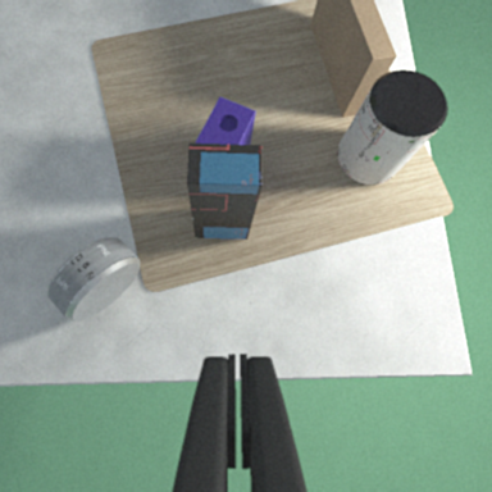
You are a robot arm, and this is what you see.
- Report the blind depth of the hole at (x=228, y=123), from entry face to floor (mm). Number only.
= 8
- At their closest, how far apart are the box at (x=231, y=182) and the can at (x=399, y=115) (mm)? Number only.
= 122
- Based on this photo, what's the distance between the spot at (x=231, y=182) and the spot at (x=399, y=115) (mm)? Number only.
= 178
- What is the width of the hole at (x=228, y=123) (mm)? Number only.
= 20
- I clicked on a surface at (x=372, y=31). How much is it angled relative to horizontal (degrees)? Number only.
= 0
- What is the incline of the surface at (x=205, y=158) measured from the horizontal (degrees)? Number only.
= 0
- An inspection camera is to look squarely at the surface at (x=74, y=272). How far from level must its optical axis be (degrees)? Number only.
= 82
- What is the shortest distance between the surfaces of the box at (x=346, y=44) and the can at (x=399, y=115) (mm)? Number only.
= 22
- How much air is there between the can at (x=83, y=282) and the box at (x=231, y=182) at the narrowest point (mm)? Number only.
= 63
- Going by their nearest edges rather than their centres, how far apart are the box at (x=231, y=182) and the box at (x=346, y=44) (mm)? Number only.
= 170
